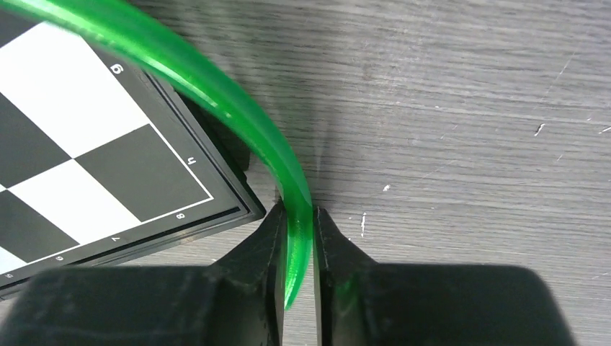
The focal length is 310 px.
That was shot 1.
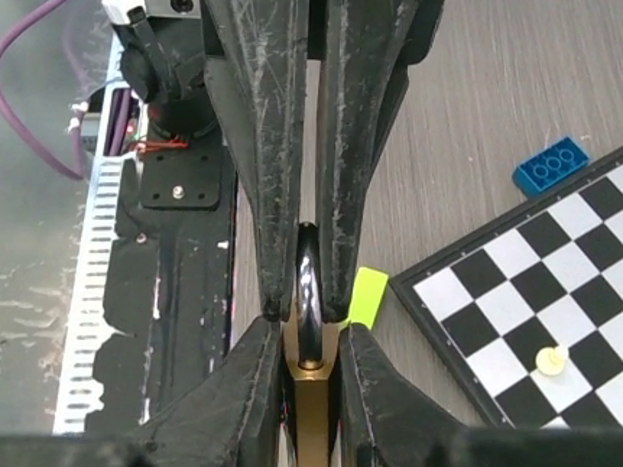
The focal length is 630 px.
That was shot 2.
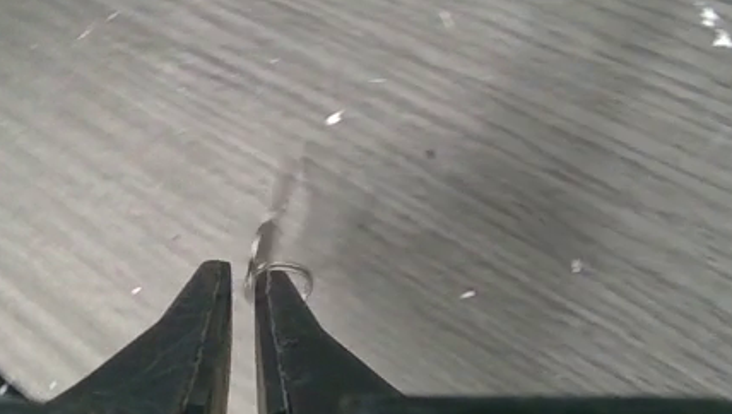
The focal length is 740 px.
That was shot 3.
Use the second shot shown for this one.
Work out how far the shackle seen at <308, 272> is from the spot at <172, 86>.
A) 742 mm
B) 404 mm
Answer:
B
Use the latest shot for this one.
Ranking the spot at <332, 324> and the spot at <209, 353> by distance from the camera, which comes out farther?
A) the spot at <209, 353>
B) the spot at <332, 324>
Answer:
B
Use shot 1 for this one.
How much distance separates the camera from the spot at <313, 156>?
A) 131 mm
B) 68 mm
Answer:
A
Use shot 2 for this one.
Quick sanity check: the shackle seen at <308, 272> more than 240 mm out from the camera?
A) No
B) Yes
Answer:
A
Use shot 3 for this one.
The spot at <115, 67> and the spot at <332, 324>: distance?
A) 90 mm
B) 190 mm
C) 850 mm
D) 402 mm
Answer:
A
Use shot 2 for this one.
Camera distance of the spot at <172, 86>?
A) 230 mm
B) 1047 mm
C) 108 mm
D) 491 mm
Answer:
D
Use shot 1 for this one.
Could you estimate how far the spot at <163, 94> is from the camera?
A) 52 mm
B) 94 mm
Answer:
B
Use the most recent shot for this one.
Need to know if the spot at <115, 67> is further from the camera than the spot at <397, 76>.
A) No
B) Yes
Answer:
B
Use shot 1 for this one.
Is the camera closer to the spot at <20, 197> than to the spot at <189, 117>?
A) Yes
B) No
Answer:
B
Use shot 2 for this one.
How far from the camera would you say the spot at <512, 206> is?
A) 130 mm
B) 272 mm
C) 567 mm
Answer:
C
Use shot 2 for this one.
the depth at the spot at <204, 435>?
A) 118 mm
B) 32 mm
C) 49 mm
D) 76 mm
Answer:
D
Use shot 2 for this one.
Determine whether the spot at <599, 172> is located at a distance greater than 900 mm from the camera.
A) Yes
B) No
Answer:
B
